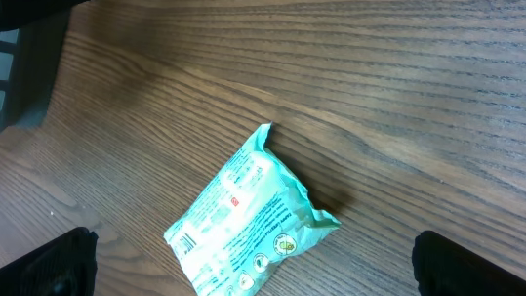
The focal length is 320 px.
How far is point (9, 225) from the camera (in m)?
0.39
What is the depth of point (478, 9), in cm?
15.8
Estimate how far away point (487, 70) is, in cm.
15.5
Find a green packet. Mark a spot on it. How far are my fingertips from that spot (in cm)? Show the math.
Where the fingertips would meet: at (262, 245), depth ≈ 9.5 cm
Green packet: at (251, 224), depth ≈ 17.9 cm
Ahead = object depth - fingertip depth = 17.9 - 9.5 = 8.4 cm
Right of the fingertips ≈ -0.6 cm
Down from the fingertips ≈ 1.9 cm
Straight-line distance = √(ahead² + right² + down²) = √(8.4² + (-0.6)² + 1.9²) = 8.6 cm
